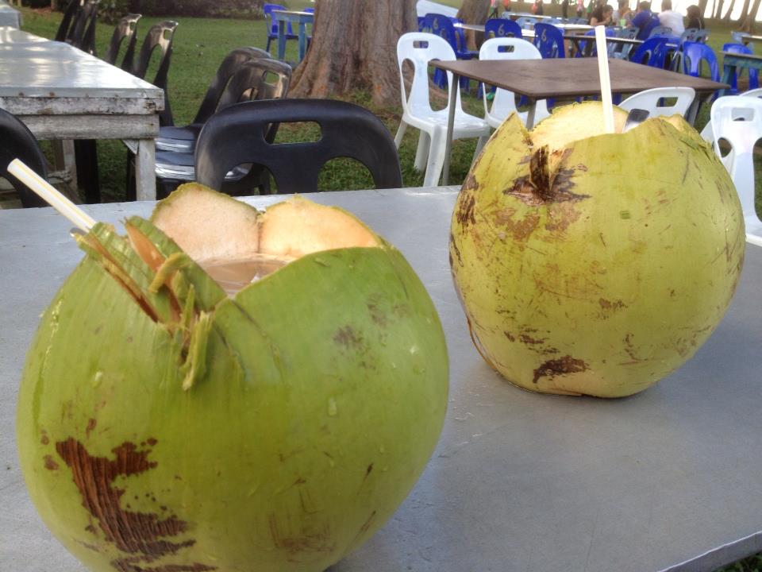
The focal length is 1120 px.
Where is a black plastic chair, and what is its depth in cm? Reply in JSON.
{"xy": [295, 158], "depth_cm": 229.6}
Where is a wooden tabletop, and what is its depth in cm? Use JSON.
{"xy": [571, 77], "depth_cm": 474.1}
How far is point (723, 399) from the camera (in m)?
1.465
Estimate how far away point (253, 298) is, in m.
1.056
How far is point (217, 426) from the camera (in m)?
1.051
